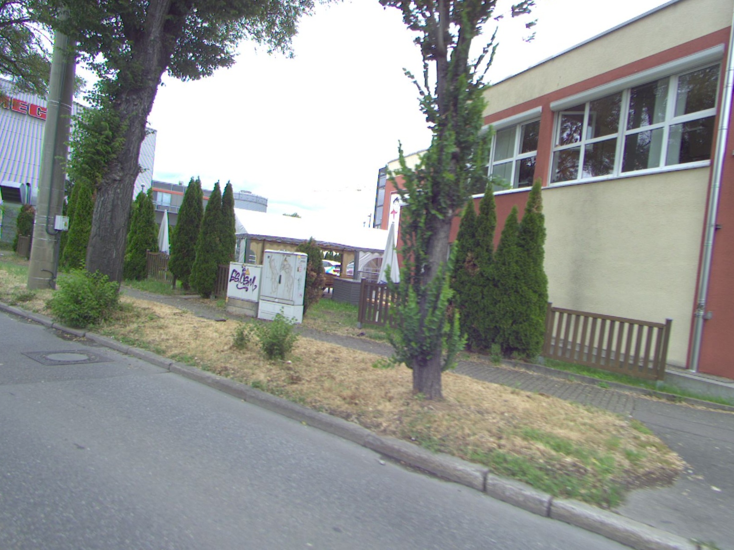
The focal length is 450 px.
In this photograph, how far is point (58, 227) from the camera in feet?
36.2

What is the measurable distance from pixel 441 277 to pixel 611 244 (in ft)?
21.1

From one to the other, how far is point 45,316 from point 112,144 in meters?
3.31

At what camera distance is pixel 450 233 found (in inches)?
190

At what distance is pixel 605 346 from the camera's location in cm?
919

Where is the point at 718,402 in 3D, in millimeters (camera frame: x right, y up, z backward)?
(5188, -1814, -6384)

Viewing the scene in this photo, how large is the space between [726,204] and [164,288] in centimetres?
1445

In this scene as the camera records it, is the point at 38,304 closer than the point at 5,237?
Yes

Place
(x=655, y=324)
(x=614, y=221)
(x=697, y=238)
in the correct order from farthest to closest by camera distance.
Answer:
(x=614, y=221) > (x=655, y=324) > (x=697, y=238)

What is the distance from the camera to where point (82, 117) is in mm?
8338

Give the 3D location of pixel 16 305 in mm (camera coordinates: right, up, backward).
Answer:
(-7019, -586, -9426)

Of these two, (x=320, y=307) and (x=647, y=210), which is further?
(x=320, y=307)

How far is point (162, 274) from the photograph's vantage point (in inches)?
600

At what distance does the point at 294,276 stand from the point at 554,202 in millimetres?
6428

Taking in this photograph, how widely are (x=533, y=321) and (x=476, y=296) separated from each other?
110 centimetres

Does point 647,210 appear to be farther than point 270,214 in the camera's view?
No

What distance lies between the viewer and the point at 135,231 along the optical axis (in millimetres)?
16133

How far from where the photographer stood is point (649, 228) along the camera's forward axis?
863 centimetres

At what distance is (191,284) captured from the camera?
43.9 feet

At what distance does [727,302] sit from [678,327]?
898mm

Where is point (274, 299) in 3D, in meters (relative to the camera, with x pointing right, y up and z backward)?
(-2.17, -0.55, -10.72)

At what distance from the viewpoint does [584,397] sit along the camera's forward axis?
6255mm

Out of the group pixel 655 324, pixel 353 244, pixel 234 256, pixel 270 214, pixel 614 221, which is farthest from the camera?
pixel 270 214
